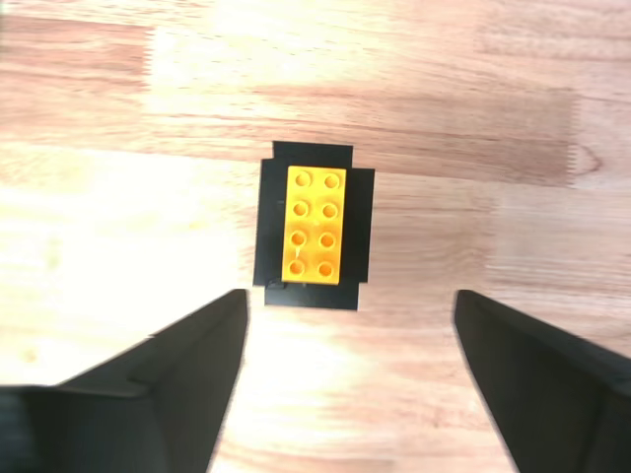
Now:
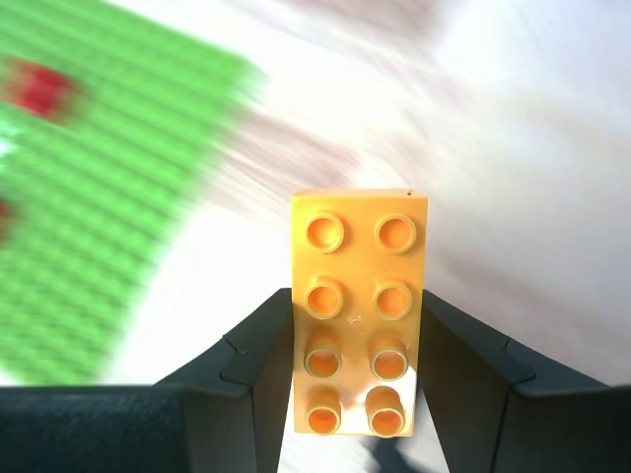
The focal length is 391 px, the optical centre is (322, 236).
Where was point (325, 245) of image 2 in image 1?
moved
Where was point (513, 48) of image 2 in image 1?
out of view
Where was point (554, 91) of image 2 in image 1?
out of view
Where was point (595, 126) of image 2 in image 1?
out of view
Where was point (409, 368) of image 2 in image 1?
moved
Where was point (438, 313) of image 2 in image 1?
on the gripper
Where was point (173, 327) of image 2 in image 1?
[41, 260]
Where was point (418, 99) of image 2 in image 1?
out of view
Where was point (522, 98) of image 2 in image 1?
out of view
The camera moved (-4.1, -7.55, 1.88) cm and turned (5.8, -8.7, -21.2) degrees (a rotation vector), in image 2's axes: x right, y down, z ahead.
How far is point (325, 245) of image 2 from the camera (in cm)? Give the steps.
In image 1: it moved, so can't triangulate
Depth by eye ~ 9.2 cm
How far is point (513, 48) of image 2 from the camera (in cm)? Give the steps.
In image 1: out of view, so can't triangulate
Depth by eye ~ 23.2 cm
